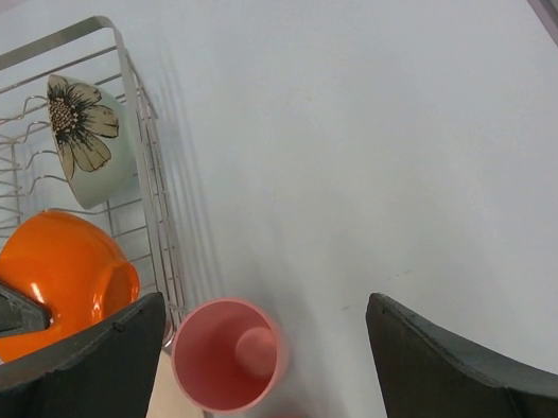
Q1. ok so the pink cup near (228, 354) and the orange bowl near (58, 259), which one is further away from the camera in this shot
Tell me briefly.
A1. Looks like the pink cup.

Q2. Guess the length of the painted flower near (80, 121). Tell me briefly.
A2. About 7.4 cm, I think.

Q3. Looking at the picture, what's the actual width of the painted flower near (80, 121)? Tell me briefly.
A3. 5.1 cm wide.

